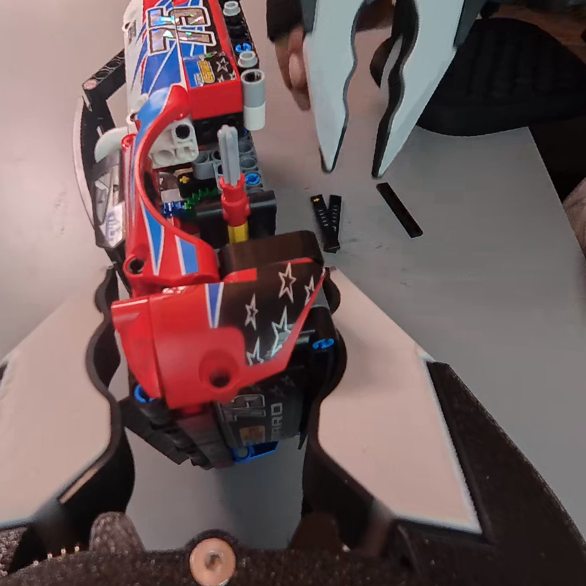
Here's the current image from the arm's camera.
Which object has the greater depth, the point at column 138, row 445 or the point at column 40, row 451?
point at column 138, row 445
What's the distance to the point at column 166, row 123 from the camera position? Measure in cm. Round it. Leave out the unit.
11
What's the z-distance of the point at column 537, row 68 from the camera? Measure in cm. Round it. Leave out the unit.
38
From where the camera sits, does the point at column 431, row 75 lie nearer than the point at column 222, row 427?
no
